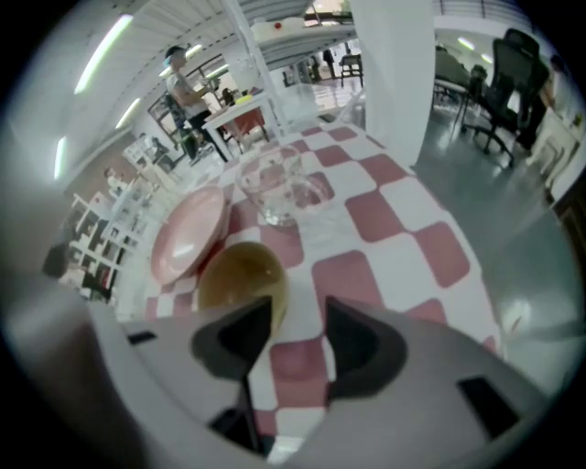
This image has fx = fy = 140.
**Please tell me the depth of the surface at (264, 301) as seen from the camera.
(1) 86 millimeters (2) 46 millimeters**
1

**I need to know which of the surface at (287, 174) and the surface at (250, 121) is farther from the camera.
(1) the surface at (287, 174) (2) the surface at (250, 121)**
2

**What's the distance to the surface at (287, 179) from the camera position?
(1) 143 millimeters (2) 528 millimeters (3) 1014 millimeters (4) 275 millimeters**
1

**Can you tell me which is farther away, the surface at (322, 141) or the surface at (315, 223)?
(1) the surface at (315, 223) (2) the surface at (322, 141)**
2

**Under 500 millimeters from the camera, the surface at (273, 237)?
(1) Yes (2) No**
1

